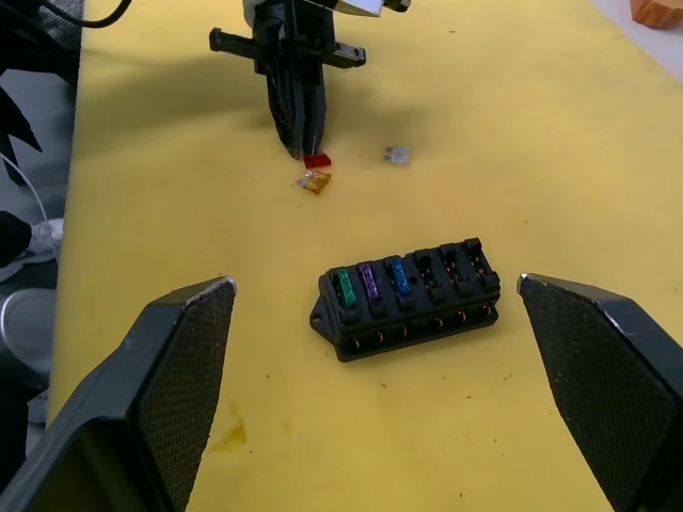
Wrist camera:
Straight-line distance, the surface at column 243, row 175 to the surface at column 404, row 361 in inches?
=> 6.6in
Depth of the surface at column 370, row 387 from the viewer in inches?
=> That's 8.6in.
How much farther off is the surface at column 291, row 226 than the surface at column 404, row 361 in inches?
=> 1.7in behind.
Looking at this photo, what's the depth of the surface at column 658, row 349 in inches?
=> The camera is 2.6in from the surface at column 658, row 349.
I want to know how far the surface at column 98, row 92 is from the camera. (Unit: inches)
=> That's 13.0in.
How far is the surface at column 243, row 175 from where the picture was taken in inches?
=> About 11.4in from the camera.
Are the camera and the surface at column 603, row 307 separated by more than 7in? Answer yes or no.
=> no
